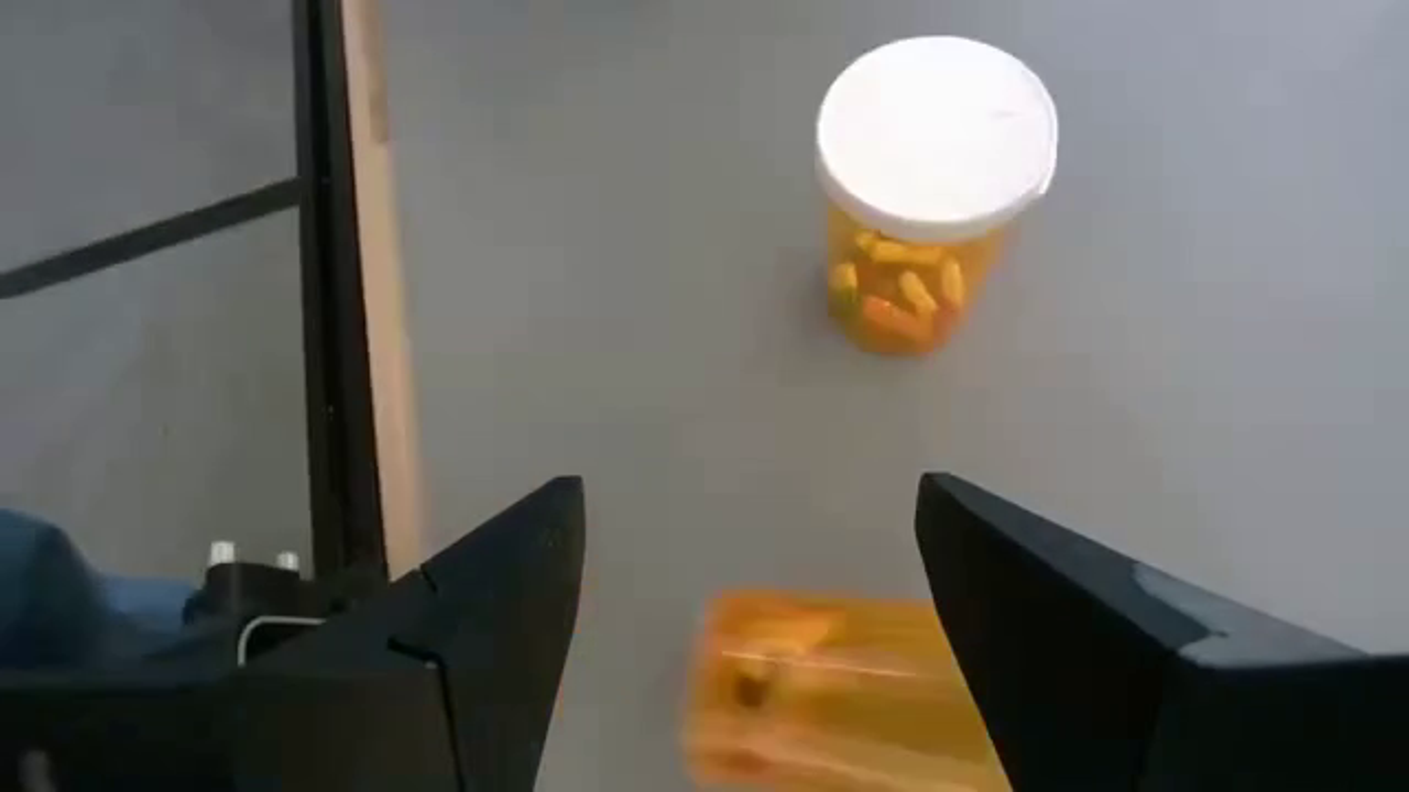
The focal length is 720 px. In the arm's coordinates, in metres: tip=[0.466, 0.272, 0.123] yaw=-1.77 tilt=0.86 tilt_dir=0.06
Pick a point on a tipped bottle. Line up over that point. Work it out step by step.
Tipped bottle: pixel (826, 694)
Where the gripper would land: (822, 595)
Gap right in the picture ≈ 0.003 m
Gap up in the picture ≈ -0.023 m
Picture right, in the arm's axes = (cos(yaw), sin(yaw)) = (cos(-1.77), sin(-1.77)) = (-0.198, -0.980)
Picture up, in the arm's axes = (-sin(yaw), cos(yaw)) = (0.980, -0.198)
Move = gap right × picture right + gap up × picture up = 0.003 × (-0.198, -0.980) + (-0.023) × (0.980, -0.198) = (-0.023, 0.002) m
Goal = tip + move = (0.466, 0.272) + (-0.023, 0.002) = (0.443, 0.274) m
Distance to move = √((-0.023)² + 0.002²) = 0.023 m
Lined up before moving (within 0.02 m)? 0.023 ≥ 0.02, so no
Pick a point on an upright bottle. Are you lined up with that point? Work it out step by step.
Upright bottle: pixel (930, 177)
Where the gripper would land: (822, 595)
Gap right in the picture ≈ 0.033 m
Gap up in the picture ≈ 0.059 m
Picture right, in the arm's axes = (cos(yaw), sin(yaw)) = (cos(-1.77), sin(-1.77)) = (-0.198, -0.980)
Picture up, in the arm's axes = (-sin(yaw), cos(yaw)) = (0.980, -0.198)
Move = gap right × picture right + gap up × picture up = 0.033 × (-0.198, -0.980) + 0.059 × (0.980, -0.198) = (0.051, -0.044) m
Goal = tip + move = (0.466, 0.272) + (0.051, -0.044) = (0.517, 0.228) m
Distance to move = √(0.051² + (-0.044)²) = 0.067 m
Lined up (within 0.02 m)? 0.067 ≥ 0.02, so no
